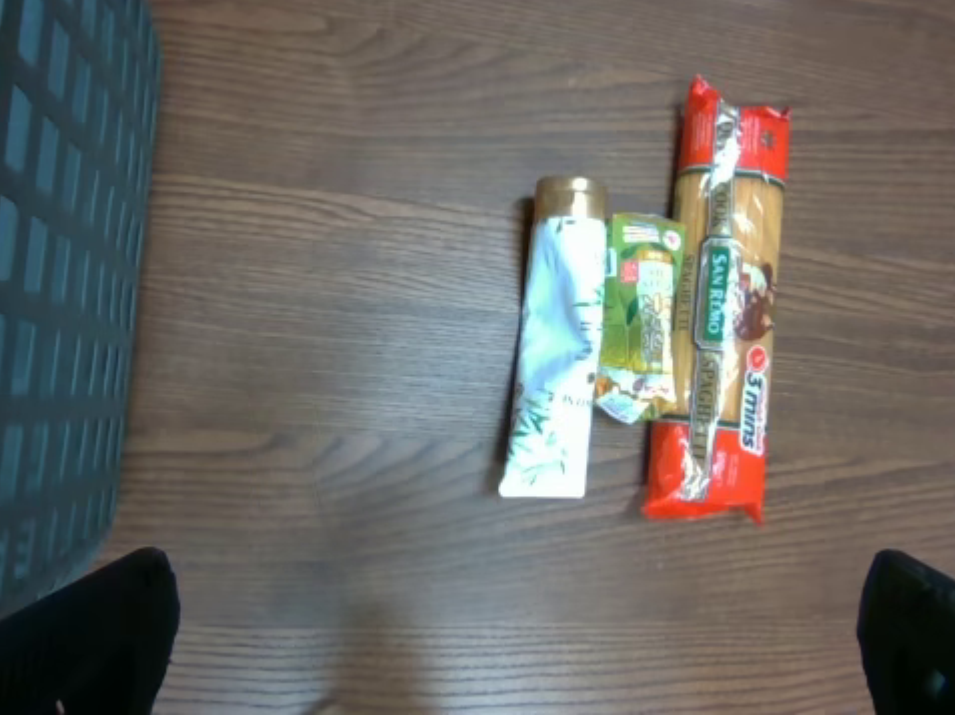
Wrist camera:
side offset from the jaws to the green packet @ (635, 395) (m) ... 0.08 right
the green packet @ (635, 395) approach depth from the fingertips (m) ... 0.30
